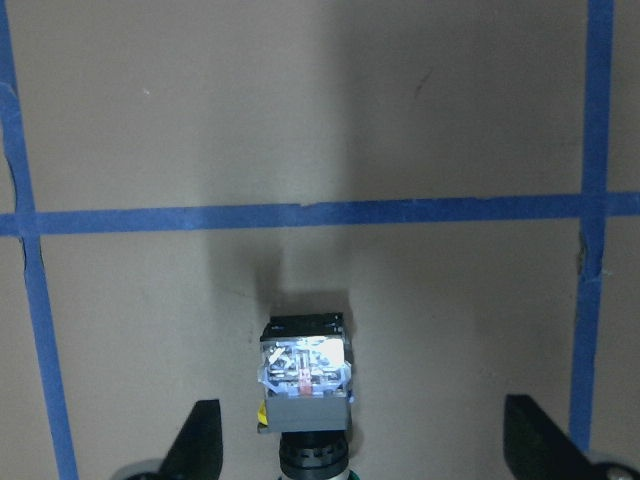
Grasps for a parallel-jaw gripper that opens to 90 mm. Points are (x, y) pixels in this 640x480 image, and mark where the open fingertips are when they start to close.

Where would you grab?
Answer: [[243, 366], [377, 360]]

